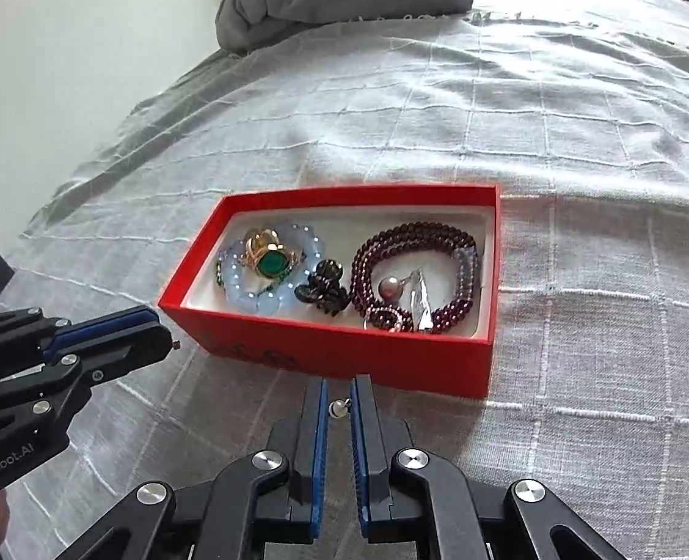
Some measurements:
Q: Okay, how far behind the spot at pixel (537, 369) does the spot at pixel (259, 387) sit? Tell me briefly.
A: 1.6 in farther.
Q: Depth check: which is nearer the camera, the spot at pixel (525, 516) or the spot at pixel (70, 45)? Tell me briefly.
A: The spot at pixel (525, 516) is the nearer one.
Q: How much deeper does the spot at pixel (83, 54) sit in the image than the spot at pixel (550, 311)? Tell me briefly.
A: That's about 31.9 in.
Q: At what distance from the camera does the spot at pixel (543, 158) appear? Tell me briefly.
A: That's 10.2 in.
